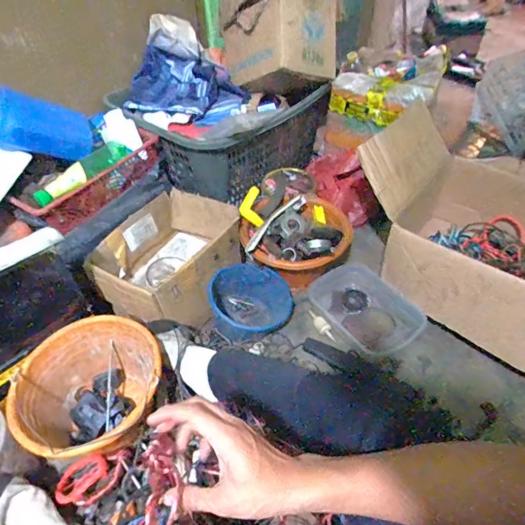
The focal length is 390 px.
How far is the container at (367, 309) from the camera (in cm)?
92.7
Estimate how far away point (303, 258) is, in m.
0.908
